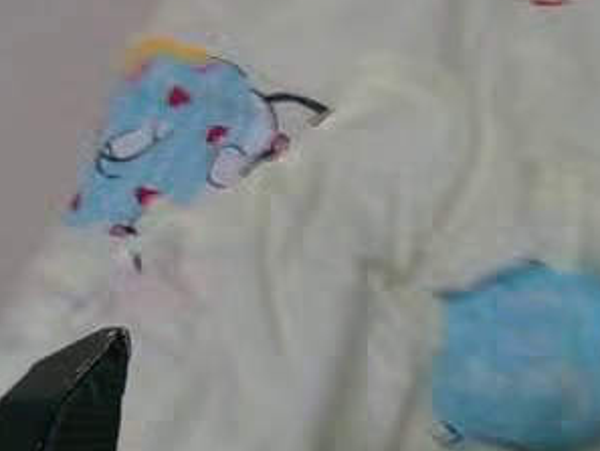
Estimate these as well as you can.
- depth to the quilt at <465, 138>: 348 millimeters
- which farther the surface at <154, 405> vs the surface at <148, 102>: The surface at <148, 102>
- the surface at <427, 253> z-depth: 326 millimeters
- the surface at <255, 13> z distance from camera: 495 millimeters
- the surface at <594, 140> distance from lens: 441 millimeters
